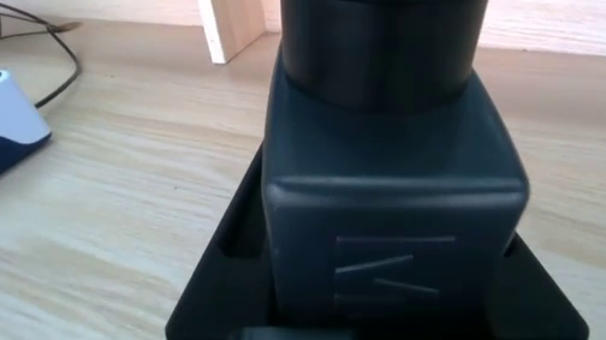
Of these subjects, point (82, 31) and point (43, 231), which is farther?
point (82, 31)

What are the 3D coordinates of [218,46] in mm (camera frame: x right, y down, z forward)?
(-93, -137, 446)

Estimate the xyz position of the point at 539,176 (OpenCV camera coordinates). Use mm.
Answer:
(160, 4, 261)

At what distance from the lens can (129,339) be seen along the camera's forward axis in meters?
0.212

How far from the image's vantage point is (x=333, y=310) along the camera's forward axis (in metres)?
0.071

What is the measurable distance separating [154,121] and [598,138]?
36.6 cm

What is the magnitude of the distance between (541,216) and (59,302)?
286 mm

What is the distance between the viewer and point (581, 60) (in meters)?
0.363

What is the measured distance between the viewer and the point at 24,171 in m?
0.342

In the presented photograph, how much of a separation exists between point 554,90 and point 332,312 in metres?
0.351

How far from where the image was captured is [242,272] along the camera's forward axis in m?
0.079

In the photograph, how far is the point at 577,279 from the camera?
204 mm

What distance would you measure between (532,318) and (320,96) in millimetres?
54

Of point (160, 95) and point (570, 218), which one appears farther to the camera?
point (160, 95)

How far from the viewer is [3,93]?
1.080ft

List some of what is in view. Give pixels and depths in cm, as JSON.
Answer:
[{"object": "dark bottle", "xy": [387, 191], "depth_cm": 5.6}]

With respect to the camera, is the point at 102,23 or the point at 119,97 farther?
the point at 102,23

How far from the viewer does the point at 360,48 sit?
0.059 meters
